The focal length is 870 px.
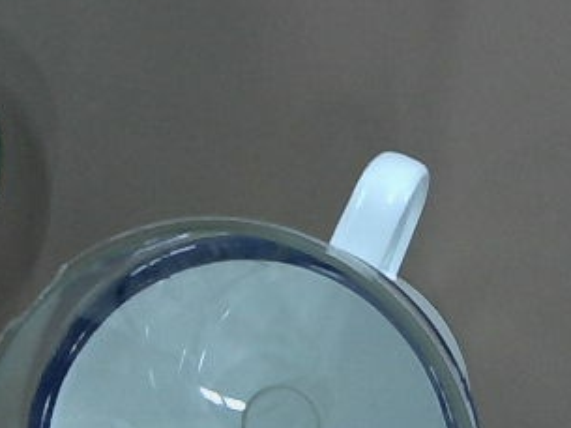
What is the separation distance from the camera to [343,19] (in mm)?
307

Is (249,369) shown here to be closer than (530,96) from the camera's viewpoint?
Yes

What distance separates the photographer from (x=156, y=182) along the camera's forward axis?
32.3 cm

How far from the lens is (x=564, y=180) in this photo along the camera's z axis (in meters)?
0.286

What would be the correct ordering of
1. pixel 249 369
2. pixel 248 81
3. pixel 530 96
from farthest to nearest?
pixel 248 81 > pixel 530 96 > pixel 249 369

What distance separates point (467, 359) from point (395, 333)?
9.9 cm

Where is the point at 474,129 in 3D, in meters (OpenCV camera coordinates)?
(0.065, -0.029, 0.294)

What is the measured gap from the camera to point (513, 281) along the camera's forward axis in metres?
0.289

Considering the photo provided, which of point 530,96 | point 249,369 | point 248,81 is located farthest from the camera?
point 248,81

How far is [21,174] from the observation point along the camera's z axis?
1.106 feet

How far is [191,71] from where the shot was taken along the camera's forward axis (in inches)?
12.63

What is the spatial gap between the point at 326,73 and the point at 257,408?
5.39 inches

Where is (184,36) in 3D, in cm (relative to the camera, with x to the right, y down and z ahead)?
(-3.7, -6.5, 32.2)

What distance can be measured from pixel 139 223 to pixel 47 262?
3.8 cm

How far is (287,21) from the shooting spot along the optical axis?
0.313 m

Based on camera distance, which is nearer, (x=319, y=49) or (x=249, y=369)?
(x=249, y=369)

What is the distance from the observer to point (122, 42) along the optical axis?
32.8 centimetres

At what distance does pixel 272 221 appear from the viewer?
31.2cm

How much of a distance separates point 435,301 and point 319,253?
0.099 meters

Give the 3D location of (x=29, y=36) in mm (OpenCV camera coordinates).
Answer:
(-96, -67, 338)

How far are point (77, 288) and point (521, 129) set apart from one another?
0.156 meters

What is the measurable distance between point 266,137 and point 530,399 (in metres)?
0.129
